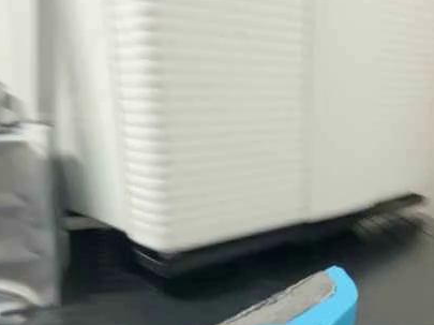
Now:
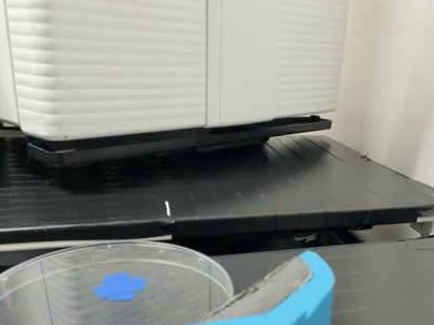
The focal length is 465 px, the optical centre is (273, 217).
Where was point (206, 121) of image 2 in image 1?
[305, 216]
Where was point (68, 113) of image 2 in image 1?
[178, 224]
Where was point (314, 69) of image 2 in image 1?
[411, 147]
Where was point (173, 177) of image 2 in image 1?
[274, 276]
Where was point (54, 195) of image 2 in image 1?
[160, 304]
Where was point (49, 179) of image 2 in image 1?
[153, 282]
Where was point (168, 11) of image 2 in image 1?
[273, 113]
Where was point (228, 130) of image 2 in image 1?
[326, 219]
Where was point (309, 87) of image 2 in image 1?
[406, 166]
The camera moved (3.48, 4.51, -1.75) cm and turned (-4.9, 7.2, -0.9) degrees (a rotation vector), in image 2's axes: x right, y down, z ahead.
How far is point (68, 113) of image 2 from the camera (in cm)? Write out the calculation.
In image 1: (178, 224)
Lens distortion: small
Without the rotation = (178, 224) rotated by (4.9, -7.2, 0.9) degrees = (115, 182)
Disparity in y = 182 - 113 = 69 px
Pixels from centre = 182 - 217 = -35 px
Depth = (focal length × move down - pixels from centre × move ahead) / disparity = (465 × 4.51 - (-35) × (-1.75)) / 69 = (2097.15 - 61.25) / 69 = 2035.9 / 69 = 29.5 cm
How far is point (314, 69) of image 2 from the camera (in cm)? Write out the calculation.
In image 1: (411, 147)
Lens distortion: small
Without the rotation = (411, 147) rotated by (4.9, -7.2, 0.9) degrees = (352, 110)
Disparity in y = 110 - 69 = 41 px
Pixels from centre = 110 - 217 = -107 px
Depth = (focal length × move down - pixels from centre × move ahead) / disparity = (465 × 4.51 - (-107) × (-1.75)) / 41 = (2097.15 - 187.25) / 41 = 1909.9 / 41 = 46.6 cm
